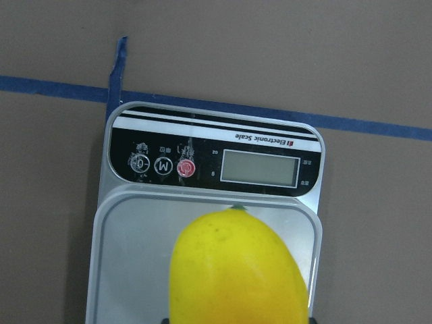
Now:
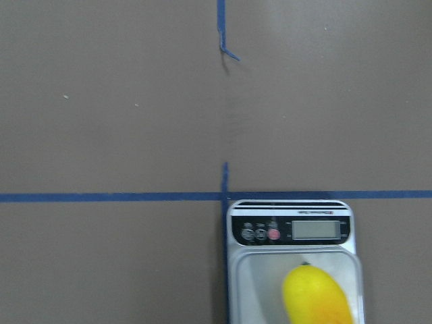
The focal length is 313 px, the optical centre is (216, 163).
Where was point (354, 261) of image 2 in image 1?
[314, 226]
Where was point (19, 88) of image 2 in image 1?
out of view
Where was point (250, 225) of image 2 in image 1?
[145, 147]
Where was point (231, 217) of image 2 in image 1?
[113, 130]
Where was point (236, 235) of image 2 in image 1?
[118, 161]
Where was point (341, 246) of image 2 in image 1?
[298, 198]
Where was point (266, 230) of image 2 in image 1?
[173, 160]
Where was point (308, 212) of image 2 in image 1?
[253, 139]
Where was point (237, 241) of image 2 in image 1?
[118, 173]
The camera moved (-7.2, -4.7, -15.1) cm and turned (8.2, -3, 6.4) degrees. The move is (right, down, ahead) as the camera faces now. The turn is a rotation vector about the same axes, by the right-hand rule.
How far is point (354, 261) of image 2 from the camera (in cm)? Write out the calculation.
Match in image 1: (314, 226)
Lens distortion: small
Corrected for the turn = (314, 226) rotated by (-8.2, 3, -6.4) degrees = (346, 263)
Parallax in x = 346 - 354 = -8 px, too small to triangulate
Depth ≈ 35.3 cm
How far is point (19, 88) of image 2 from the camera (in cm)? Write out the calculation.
Match in image 1: out of view, so can't triangulate
Depth ≈ 35.6 cm
